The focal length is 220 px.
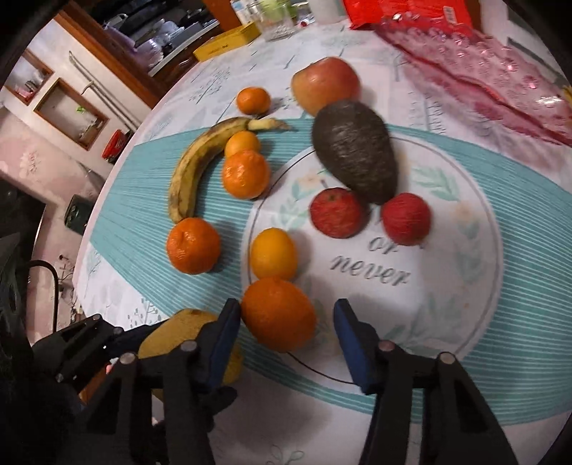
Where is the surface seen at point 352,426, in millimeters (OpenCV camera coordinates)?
(44, 120, 104)

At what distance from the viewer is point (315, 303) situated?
0.462ft

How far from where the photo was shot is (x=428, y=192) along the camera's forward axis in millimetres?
135

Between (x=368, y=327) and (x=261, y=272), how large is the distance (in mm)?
73

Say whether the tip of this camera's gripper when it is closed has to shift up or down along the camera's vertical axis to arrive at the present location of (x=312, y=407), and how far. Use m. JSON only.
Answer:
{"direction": "down", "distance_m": 0.072}

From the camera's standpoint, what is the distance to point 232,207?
0.626 ft

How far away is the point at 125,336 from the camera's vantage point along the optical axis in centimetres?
10.9

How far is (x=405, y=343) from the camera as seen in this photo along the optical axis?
113mm

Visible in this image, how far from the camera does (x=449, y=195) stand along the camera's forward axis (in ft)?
0.420

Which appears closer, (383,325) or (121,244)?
(383,325)

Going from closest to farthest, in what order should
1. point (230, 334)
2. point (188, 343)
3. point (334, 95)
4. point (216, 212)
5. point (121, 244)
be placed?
1. point (188, 343)
2. point (230, 334)
3. point (334, 95)
4. point (216, 212)
5. point (121, 244)

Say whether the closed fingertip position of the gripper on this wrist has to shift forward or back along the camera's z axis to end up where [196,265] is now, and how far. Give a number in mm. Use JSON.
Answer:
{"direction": "forward", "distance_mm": 24}

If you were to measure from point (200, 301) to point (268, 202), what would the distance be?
0.102 meters

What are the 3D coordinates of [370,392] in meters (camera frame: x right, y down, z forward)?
(0.031, 0.054, 0.064)

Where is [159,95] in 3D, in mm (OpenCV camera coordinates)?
(-745, -879, 885)

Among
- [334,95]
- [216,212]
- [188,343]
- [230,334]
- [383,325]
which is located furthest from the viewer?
[216,212]

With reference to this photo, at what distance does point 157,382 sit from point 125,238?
0.268 metres

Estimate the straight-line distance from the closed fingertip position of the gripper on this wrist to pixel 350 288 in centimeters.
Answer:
4.2

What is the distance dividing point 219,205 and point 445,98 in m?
0.274

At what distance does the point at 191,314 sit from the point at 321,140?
138 millimetres

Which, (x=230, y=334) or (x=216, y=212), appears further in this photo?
(x=216, y=212)

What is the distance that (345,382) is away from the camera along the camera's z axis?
117mm

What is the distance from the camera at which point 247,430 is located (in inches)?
4.85

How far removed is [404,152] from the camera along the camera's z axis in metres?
0.151

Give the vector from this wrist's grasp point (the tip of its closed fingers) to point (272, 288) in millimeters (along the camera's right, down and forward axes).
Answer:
(-8, -14, -18)

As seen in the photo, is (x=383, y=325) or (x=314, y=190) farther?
(x=314, y=190)

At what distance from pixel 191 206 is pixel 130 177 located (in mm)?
242
